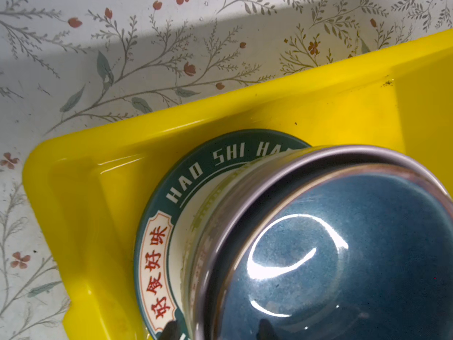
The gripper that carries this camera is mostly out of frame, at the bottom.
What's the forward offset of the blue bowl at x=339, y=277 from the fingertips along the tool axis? Approximately 2.7 inches
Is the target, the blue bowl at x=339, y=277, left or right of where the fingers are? Right
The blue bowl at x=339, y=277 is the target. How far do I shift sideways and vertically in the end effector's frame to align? Right 3.5 inches and down 1.6 inches
